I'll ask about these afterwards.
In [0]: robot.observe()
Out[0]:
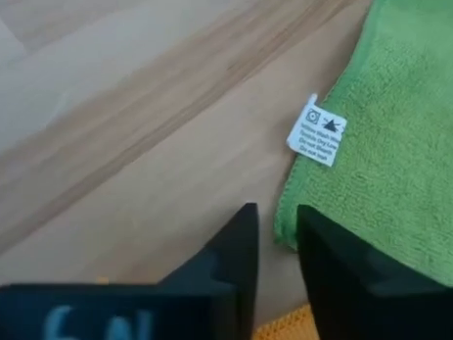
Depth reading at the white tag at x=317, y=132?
12.3 centimeters
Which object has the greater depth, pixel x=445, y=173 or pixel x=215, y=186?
pixel x=445, y=173
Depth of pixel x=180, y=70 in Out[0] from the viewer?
11.7 centimeters
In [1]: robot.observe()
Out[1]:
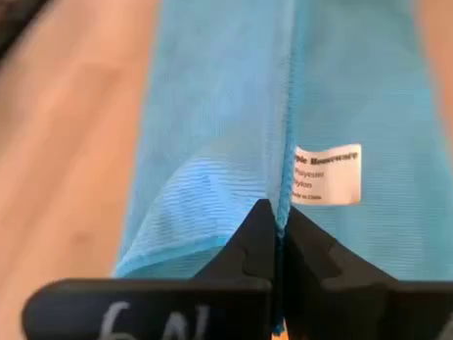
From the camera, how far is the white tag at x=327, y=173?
21.5 centimeters
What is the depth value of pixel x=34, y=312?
3.6 centimeters
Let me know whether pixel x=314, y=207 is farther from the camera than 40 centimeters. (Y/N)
N
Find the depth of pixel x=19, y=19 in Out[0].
10.3 centimeters
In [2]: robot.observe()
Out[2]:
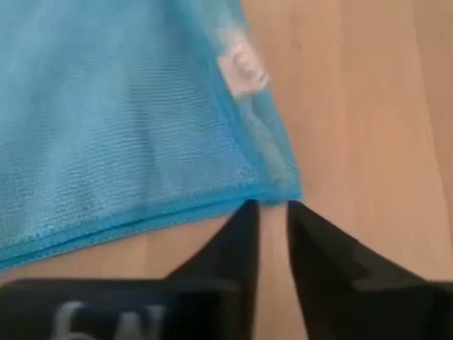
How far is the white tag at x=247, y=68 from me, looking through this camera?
16.6 centimeters
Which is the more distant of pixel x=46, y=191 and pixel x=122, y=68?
pixel x=122, y=68
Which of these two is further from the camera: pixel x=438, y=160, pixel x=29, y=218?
pixel x=438, y=160
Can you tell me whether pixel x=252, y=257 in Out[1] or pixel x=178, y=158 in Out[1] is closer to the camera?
pixel x=252, y=257 in Out[1]
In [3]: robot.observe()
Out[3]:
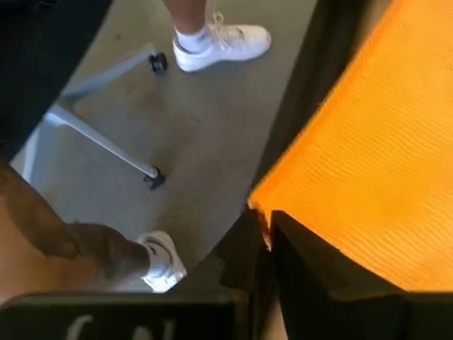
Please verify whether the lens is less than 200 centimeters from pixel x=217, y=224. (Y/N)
Y
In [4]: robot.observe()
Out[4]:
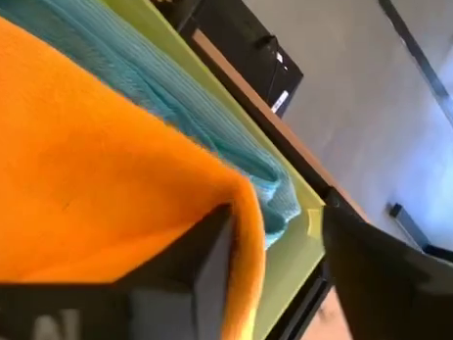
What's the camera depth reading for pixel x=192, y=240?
7.7 centimeters
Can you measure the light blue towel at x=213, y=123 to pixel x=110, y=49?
5.5 centimeters
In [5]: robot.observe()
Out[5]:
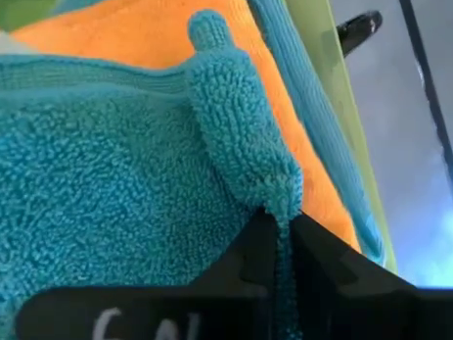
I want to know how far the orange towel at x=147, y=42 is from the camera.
12.3 centimeters
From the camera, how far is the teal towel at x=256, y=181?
9.8 centimeters
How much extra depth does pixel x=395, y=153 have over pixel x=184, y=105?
128.1 centimeters
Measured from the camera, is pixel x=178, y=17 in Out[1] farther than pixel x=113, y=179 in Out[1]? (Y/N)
Y
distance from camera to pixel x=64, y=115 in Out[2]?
15.2 centimeters
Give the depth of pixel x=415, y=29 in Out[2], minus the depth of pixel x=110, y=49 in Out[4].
4.7 centimeters
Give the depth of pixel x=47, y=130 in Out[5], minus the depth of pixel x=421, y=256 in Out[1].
-9.4 centimeters
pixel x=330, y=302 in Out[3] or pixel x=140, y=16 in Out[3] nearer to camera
pixel x=330, y=302 in Out[3]
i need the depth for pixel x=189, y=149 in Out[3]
93.0 centimeters
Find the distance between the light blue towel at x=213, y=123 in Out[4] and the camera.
15.6 centimeters
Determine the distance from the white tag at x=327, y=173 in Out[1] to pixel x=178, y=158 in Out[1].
10.2 centimeters
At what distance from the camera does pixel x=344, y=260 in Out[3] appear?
6.6 centimeters
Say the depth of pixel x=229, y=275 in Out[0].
6.7 centimeters
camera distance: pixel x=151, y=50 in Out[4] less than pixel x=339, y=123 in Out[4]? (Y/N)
Y
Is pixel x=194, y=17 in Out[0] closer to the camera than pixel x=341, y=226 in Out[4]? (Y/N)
N
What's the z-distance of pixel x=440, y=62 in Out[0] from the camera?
15.1 centimeters
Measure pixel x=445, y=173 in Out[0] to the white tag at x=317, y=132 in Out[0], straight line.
6.6 centimeters
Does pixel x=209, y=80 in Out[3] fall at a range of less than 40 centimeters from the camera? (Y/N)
N
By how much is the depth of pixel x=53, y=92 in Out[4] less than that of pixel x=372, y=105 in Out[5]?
121.5 centimeters
